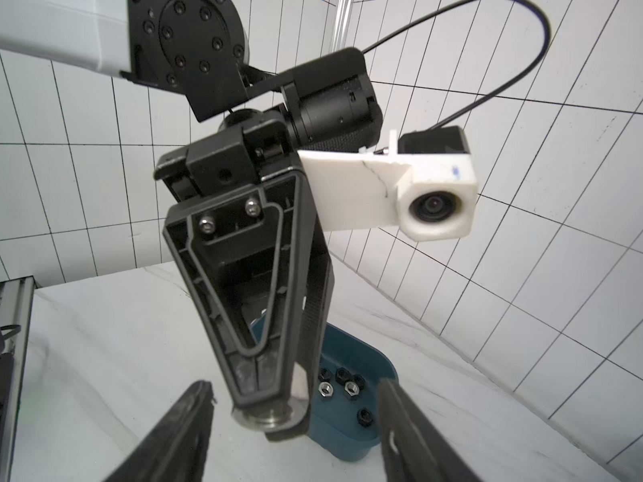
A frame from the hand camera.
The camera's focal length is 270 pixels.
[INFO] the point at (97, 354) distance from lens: 41.0 centimetres
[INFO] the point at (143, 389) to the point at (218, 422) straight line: 12.8 centimetres
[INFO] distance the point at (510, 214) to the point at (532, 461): 37.4 centimetres
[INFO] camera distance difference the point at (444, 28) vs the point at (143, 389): 18.0 centimetres
